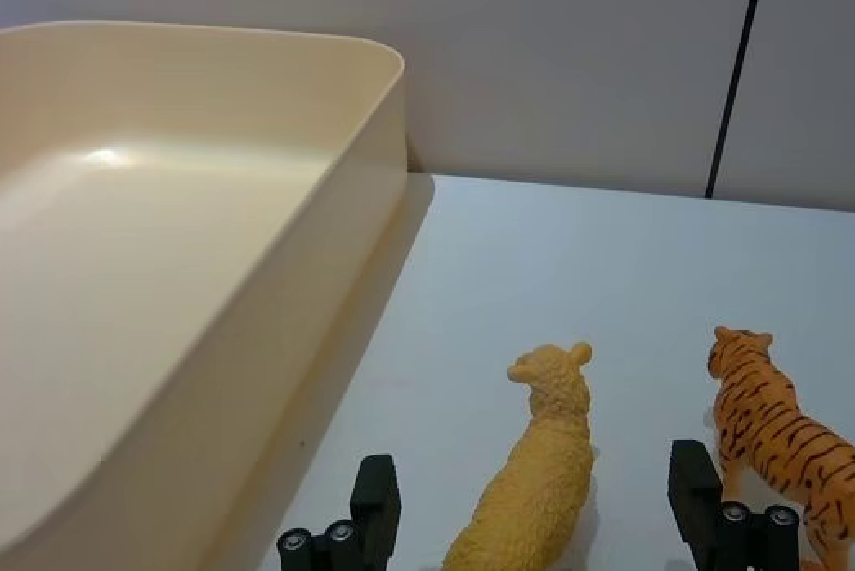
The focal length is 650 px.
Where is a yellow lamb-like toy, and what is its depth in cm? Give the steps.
Pixel: (528, 496)
Edge pixels: (499, 469), (588, 499)
Span in the image = √((588 − 499)² + (499 − 469)²) = 94 px
Actual span ≈ 2.9 cm
Depth = focal length × actual span / span in the image = 650 × 2.9 / 94 = 20.1 cm
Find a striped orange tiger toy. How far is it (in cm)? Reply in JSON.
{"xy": [814, 486], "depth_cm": 19.1}
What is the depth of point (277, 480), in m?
0.25
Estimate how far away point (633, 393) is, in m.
0.29
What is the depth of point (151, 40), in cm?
38.4
